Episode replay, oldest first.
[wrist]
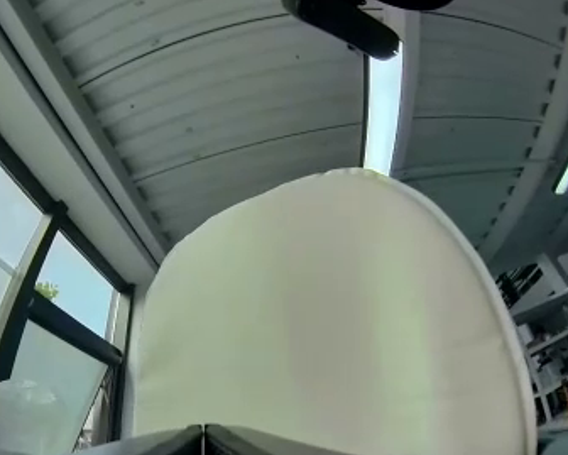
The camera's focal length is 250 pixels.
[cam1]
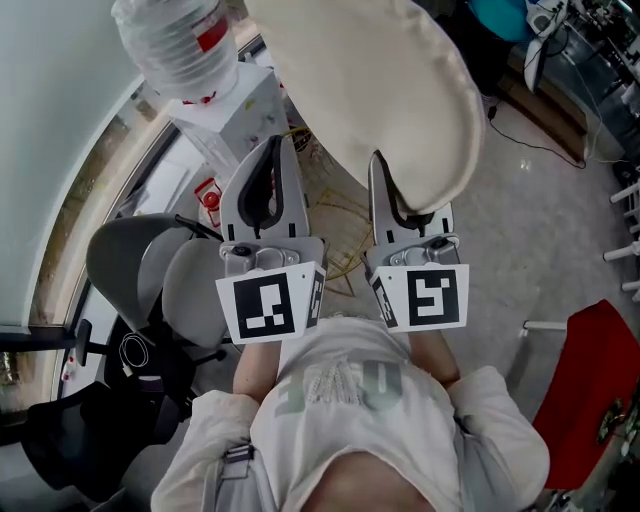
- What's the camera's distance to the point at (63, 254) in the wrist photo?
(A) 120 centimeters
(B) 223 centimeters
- (A)
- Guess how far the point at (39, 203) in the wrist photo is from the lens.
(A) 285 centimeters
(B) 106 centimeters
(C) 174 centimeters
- (B)
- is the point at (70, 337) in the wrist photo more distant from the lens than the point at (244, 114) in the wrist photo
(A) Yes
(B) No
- (B)
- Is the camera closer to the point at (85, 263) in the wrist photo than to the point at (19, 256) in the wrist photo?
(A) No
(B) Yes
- (A)
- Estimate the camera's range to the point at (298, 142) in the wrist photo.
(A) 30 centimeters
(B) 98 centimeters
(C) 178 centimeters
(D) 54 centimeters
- (C)
